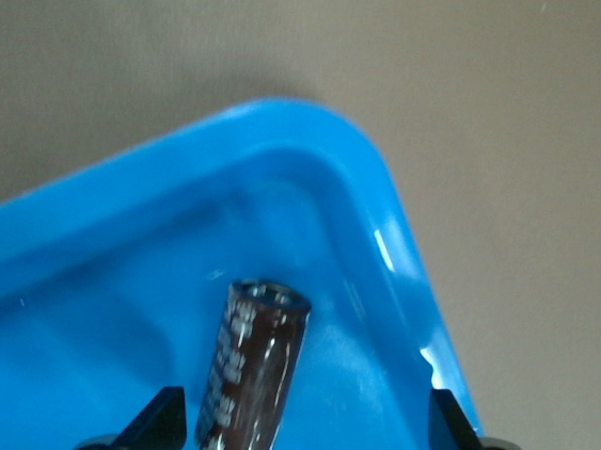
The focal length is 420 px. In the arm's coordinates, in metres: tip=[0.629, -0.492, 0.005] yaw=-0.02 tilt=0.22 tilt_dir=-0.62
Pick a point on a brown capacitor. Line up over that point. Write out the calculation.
Brown capacitor: pixel (267, 314)
Where the gripper would land: (304, 400)
Error right in the picture ≈ -0.013 m
Error up in the picture ≈ 0.050 m
Picture right, in the arm's axes = (cos(yaw), sin(yaw)) = (cos(-0.02), sin(-0.02)) = (1.000, -0.020)
Picture up, in the arm's axes = (-sin(yaw), cos(yaw)) = (0.020, 1.000)
Move = error right · picture right + error up · picture up = -0.013 · (1.000, -0.020) + 0.050 · (0.020, 1.000) = (-0.012, 0.050) m
New position = tip + move = (0.629, -0.492) + (-0.012, 0.050) = (0.617, -0.442) m
Distance to move = √((-0.012)² + 0.050²) = 0.051 m
Lined up before the move (within 0.02 m)? 0.051 ≥ 0.02, so no
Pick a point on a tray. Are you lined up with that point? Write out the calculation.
Tray: pixel (114, 261)
Where the gripper would land: (304, 400)
Error right in the picture ≈ -0.065 m
Error up in the picture ≈ 0.064 m
Picture right, in the arm's axes = (cos(yaw), sin(yaw)) = (cos(-0.02), sin(-0.02)) = (1.000, -0.020)
Picture up, in the arm's axes = (-sin(yaw), cos(yaw)) = (0.020, 1.000)
Move = error right · picture right + error up · picture up = -0.065 · (1.000, -0.020) + 0.064 · (0.020, 1.000) = (-0.064, 0.065) m
New position = tip + move = (0.629, -0.492) + (-0.064, 0.065) = (0.565, -0.427) m
Distance to move = √((-0.064)² + 0.065²) = 0.091 m
Lined up (within 0.02 m)? 0.091 ≥ 0.02, so no
